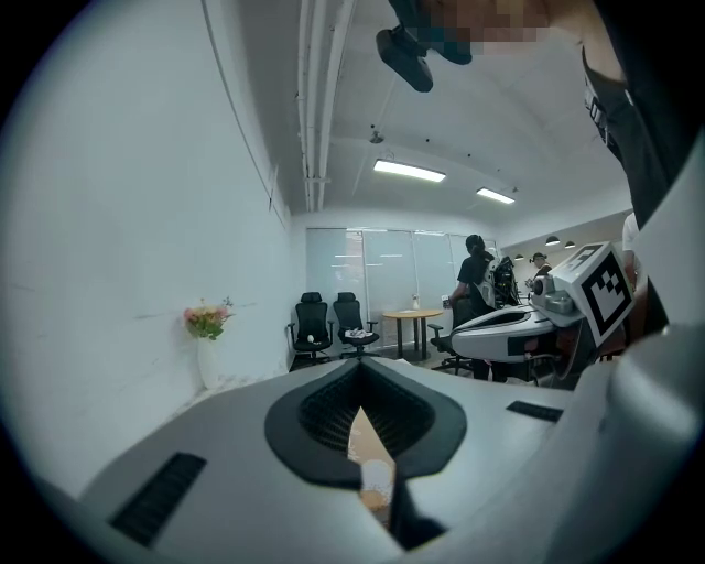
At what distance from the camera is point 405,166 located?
194.8cm

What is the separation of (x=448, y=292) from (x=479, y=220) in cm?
233.5

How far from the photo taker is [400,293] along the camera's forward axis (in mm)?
3018

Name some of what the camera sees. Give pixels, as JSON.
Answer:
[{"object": "table cloth", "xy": [369, 444]}]

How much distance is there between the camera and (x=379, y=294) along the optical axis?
115.65 inches

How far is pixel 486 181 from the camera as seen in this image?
280.6cm

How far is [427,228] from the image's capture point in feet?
10.81

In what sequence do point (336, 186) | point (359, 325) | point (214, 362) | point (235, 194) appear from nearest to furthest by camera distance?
point (214, 362) → point (235, 194) → point (359, 325) → point (336, 186)

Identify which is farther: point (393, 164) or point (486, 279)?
point (393, 164)

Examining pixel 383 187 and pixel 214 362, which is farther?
pixel 383 187

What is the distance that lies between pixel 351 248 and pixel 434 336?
2.32m

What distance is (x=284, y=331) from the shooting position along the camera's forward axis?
6.737ft

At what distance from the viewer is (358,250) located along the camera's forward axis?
116.10 inches

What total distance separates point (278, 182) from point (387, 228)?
2064 mm

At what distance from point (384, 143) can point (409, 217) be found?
1.51m

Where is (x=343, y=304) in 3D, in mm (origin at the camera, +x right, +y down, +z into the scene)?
(-151, 387, 2625)

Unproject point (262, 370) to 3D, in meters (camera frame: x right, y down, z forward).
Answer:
(-0.716, 0.723, 1.144)

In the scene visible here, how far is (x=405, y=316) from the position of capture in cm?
217.2
